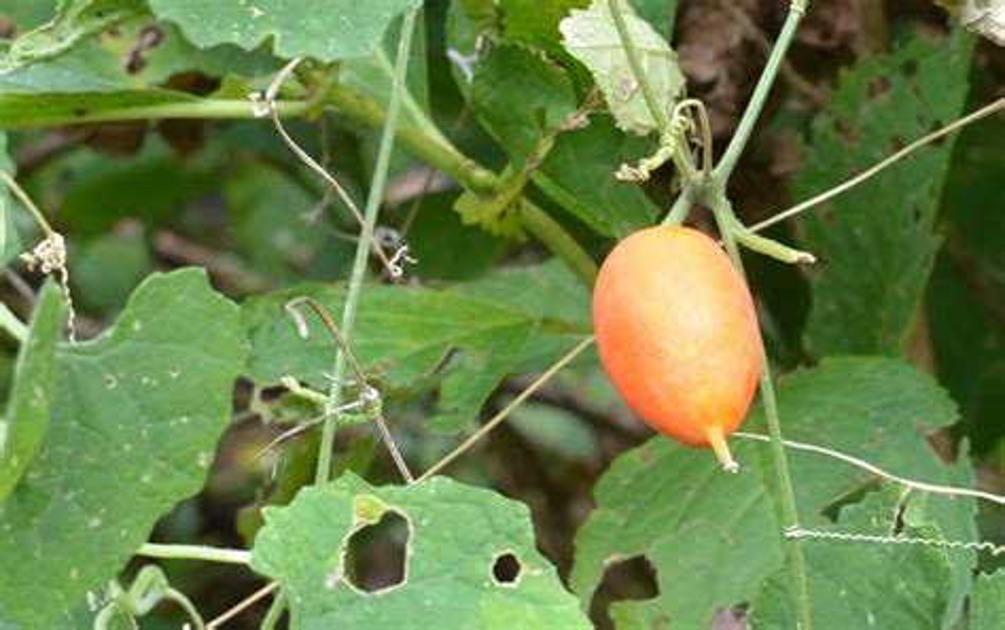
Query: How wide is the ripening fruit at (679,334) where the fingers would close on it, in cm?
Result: ~3.6 cm
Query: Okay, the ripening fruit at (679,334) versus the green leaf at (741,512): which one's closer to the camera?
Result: the ripening fruit
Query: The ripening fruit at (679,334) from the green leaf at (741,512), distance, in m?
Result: ~0.169 m
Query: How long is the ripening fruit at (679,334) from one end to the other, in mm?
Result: ~56 mm
